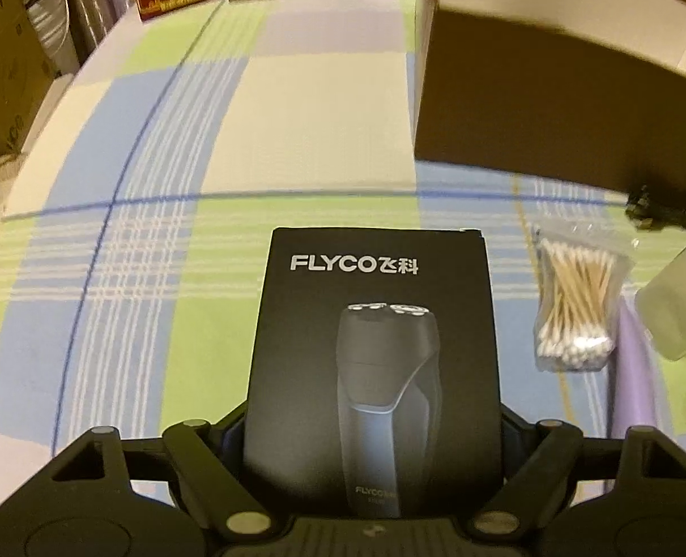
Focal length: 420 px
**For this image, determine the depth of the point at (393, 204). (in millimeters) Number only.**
268

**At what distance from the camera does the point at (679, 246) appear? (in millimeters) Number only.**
249

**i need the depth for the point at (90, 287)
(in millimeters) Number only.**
243

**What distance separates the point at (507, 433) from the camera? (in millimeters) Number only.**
111

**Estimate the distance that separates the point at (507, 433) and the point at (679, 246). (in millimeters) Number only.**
263

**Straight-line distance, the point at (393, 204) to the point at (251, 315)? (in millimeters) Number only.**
114

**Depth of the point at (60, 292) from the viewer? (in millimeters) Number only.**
242

